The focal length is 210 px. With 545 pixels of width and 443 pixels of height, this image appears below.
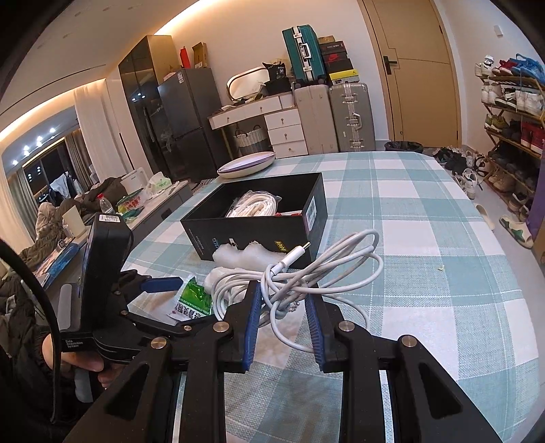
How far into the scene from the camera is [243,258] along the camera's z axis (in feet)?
0.850

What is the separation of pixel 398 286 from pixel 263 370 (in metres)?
0.170

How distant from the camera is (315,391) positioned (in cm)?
14.2

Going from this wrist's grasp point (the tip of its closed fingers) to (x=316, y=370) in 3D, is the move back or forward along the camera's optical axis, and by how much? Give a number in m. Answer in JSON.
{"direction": "forward", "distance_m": 0.029}

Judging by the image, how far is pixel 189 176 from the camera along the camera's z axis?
2783 mm

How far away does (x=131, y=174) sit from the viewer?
1257 mm

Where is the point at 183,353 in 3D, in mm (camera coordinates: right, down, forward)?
(-38, 45, 64)

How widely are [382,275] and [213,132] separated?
269.9 cm

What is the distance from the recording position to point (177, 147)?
2.511 m

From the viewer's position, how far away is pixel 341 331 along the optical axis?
0.243 feet

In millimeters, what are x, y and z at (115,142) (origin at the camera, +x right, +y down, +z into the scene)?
(-3139, -1751, 2693)

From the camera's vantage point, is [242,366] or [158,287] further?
[158,287]

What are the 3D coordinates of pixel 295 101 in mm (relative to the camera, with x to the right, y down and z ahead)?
(131, -1371, 1824)

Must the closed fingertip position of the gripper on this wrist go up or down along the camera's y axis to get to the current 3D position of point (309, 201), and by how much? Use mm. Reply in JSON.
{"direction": "up", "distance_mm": 77}

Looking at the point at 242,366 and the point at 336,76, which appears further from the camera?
the point at 336,76

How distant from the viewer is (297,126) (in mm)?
1973

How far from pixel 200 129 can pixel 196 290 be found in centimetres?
258.5

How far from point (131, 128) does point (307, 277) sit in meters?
4.078

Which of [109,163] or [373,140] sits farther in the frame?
[109,163]

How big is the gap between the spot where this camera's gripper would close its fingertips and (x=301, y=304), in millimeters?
104

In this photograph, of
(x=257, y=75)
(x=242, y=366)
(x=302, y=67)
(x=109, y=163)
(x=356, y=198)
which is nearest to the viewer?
(x=242, y=366)

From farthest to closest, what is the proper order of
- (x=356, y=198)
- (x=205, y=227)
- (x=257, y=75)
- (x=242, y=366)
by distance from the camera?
1. (x=257, y=75)
2. (x=356, y=198)
3. (x=205, y=227)
4. (x=242, y=366)

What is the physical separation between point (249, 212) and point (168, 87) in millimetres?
2880

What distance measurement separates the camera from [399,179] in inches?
16.37

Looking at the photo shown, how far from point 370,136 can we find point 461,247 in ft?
6.426

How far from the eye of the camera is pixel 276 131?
2082 millimetres

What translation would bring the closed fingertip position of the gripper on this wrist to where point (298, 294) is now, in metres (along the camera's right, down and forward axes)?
(0.008, -0.003, -0.015)
